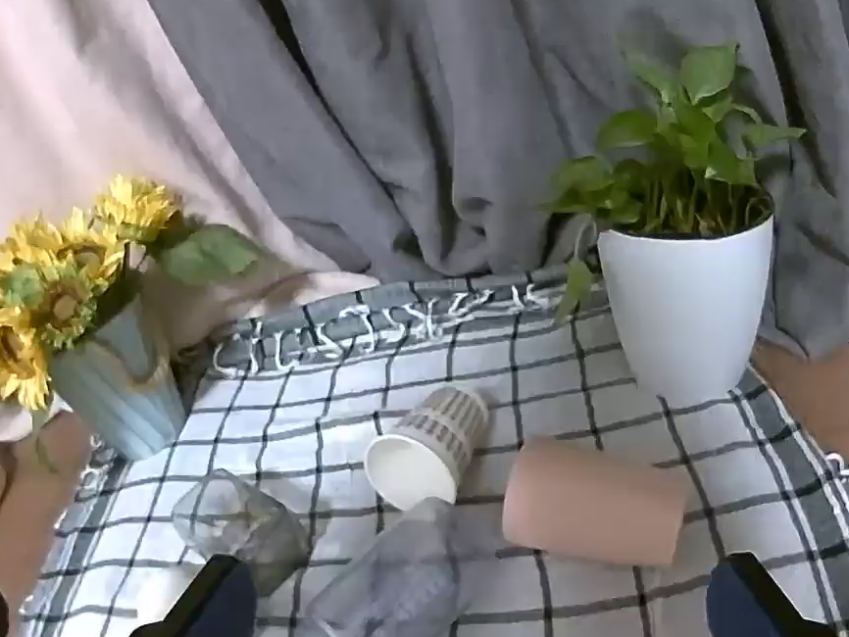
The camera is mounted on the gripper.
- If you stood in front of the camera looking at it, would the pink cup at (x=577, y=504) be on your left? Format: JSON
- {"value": "yes"}
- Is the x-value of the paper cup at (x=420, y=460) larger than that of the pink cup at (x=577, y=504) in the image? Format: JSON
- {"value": "no"}
